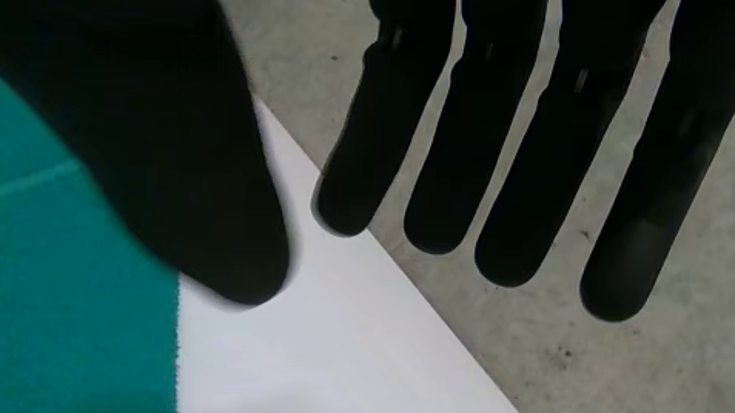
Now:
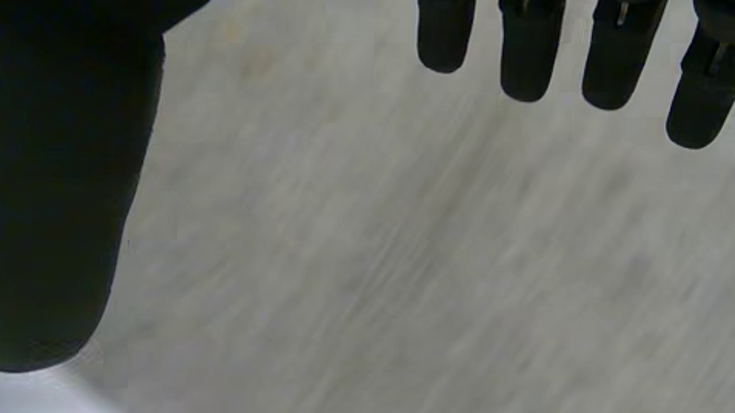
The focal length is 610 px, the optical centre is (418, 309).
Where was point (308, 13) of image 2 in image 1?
out of view
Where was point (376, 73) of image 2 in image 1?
out of view
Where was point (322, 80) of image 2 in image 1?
out of view
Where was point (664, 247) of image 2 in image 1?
out of view
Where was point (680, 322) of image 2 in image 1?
out of view
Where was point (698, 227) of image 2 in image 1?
out of view
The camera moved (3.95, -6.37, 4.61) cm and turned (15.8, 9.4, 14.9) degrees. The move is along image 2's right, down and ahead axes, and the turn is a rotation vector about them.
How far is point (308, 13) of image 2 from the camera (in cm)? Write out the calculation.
Same point in image 1: out of view, so can't triangulate
Estimated depth ≈ 65.6 cm
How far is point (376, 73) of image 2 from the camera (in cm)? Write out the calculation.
Same point in image 1: out of view, so can't triangulate
Estimated depth ≈ 62.5 cm
